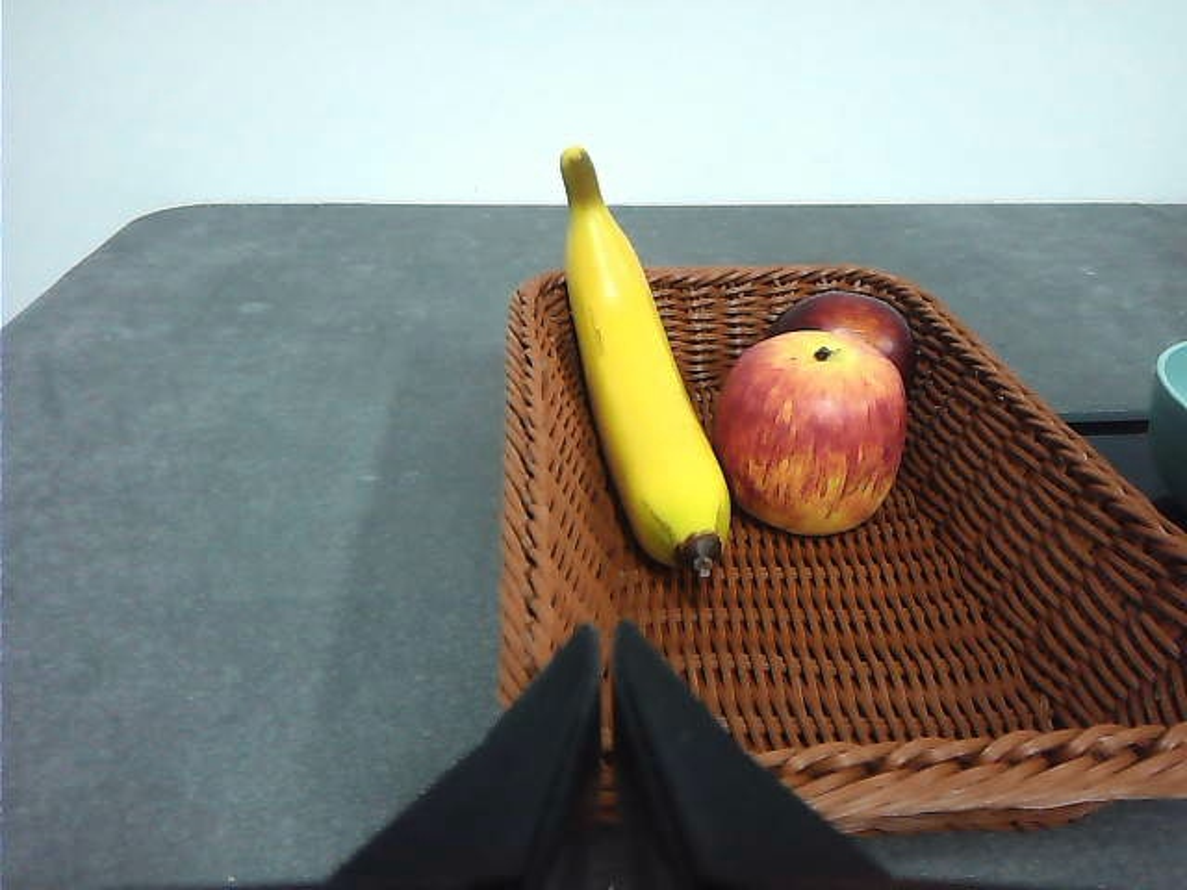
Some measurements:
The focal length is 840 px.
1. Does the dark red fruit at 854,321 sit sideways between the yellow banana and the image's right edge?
Yes
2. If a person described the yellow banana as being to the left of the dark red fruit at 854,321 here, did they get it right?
Yes
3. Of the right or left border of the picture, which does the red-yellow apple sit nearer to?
Right
